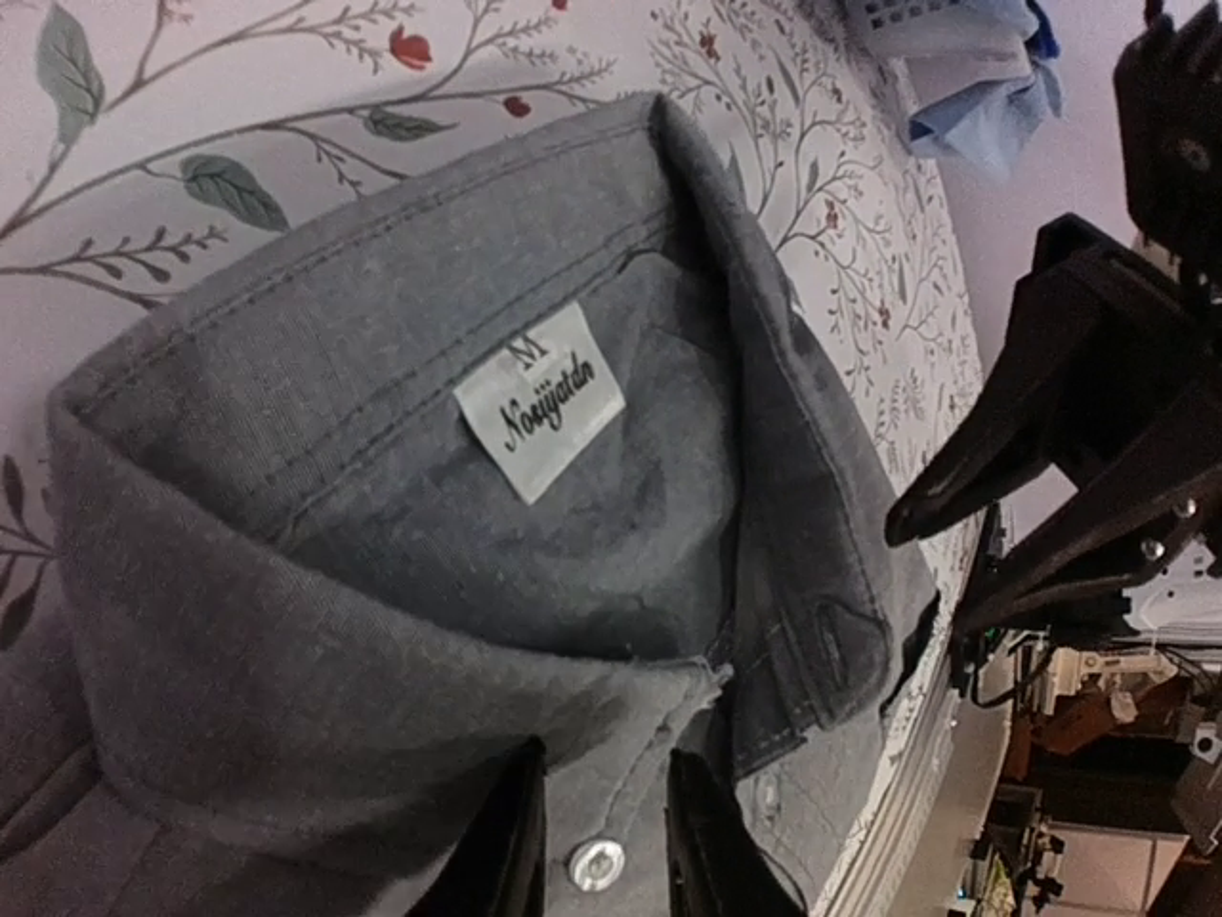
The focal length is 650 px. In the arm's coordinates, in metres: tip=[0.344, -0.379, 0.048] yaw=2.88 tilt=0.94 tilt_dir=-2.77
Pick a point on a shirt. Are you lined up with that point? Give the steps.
Shirt: pixel (380, 631)
Going straight down, the gripper lands at: (581, 769)
Gap right in the image ≈ -0.037 m
Gap up in the image ≈ 0.029 m
Image right, in the arm's axes = (cos(yaw), sin(yaw)) = (cos(2.88), sin(2.88)) = (-0.966, 0.259)
Image up, in the arm's axes = (-sin(yaw), cos(yaw)) = (-0.259, -0.966)
Move = gap right * image right + gap up * image up = -0.037 * (-0.966, 0.259) + 0.029 * (-0.259, -0.966) = (0.028, -0.038) m
New position = tip + move = (0.344, -0.379) + (0.028, -0.038) = (0.372, -0.417) m
Distance to move = sqrt(0.028^2 + (-0.038)^2) = 0.047 m
Lined up (within 0.02 m)? 0.047 >= 0.02, so no
